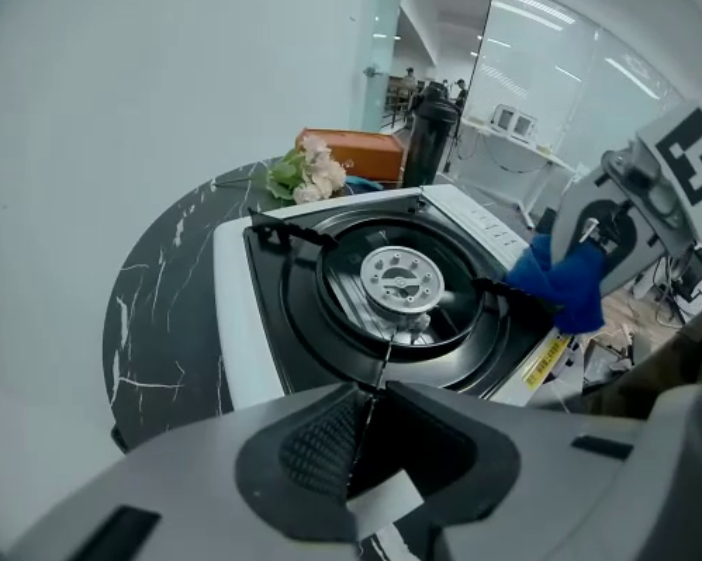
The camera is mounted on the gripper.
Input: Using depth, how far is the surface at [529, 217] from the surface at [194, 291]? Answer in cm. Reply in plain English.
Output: Straight line: 288.5 cm.
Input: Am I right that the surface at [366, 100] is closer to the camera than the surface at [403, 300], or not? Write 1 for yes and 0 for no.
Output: 0
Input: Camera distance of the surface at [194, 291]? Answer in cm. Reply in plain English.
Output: Maybe 24.1 cm.
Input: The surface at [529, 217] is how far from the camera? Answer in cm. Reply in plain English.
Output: That's 191.2 cm.
